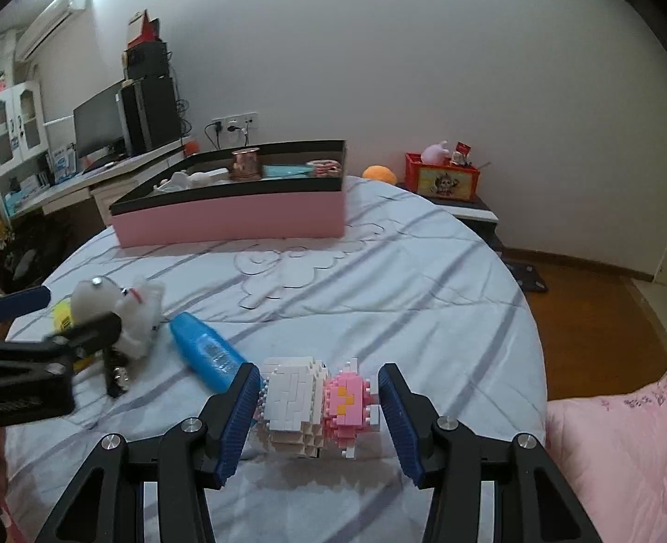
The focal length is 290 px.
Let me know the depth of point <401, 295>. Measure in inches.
Somewhere near 7.7 inches.
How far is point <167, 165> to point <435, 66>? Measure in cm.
~133.8 centimeters
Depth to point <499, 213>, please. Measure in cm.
Depth: 142.0 centimeters.
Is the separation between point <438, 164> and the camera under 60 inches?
Yes.
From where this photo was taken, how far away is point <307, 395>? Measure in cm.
10.0 centimeters, roughly.
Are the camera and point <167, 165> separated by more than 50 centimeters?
Yes.
